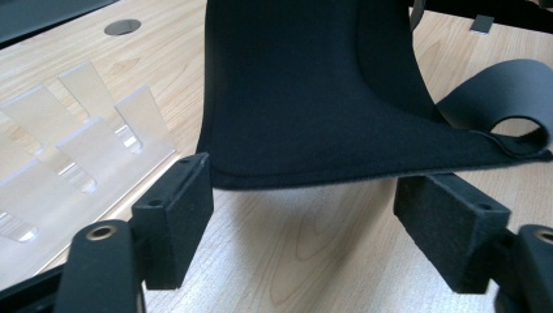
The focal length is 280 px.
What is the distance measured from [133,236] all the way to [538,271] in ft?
0.279

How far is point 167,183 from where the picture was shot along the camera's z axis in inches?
3.19

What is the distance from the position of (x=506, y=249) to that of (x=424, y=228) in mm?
24

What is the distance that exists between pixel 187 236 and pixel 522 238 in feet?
0.270

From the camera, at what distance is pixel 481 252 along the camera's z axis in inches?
2.75

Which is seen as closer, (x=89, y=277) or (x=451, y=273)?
(x=89, y=277)

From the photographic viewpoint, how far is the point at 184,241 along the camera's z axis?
0.079 metres

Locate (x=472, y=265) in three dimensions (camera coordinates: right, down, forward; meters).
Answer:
(0.050, 0.027, 0.071)

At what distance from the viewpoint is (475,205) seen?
7.0 cm

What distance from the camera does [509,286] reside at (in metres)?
0.064

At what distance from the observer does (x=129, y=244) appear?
0.062m

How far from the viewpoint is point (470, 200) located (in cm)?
7.2

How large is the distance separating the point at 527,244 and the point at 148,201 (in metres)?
0.087

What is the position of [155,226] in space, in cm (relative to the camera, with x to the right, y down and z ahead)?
(-2.9, 1.7, 6.8)

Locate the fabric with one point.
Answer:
[313,98]

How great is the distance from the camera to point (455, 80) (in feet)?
1.019
